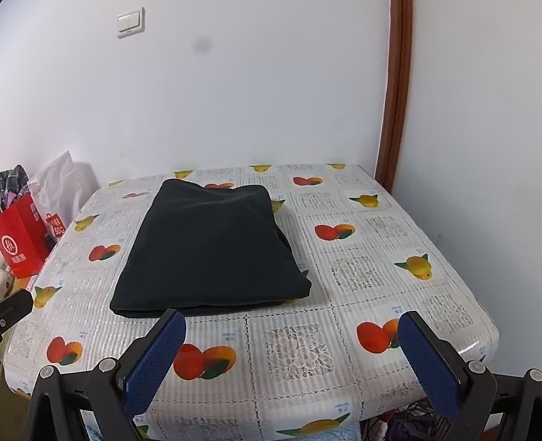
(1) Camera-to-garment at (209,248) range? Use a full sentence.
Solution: The photo places the garment at (209,248) at a depth of 35.6 cm.
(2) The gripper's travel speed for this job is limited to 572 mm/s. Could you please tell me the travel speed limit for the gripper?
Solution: 572 mm/s
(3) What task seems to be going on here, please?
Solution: Probably folding or handling dark fabric
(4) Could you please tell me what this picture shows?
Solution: A piece of black fabric, possibly a garment, lies on a table covered with a white, fruit-patterned cloth, with two blue and black gripper fingers in the foreground.
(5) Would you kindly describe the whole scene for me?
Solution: A table with a white cloth printed with red and yellow fruit stands against a pale wall, and a dark piece of fabric is laid on it. Something red and a whitish plastic bag are at the left, and a brown vertical post is at the right. Two blue and black gripper fingers reach in from the bottom corners.
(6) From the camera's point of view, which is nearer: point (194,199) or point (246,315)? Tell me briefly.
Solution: Depth-wise, of point (194,199) and point (246,315), the nearer is point (246,315).
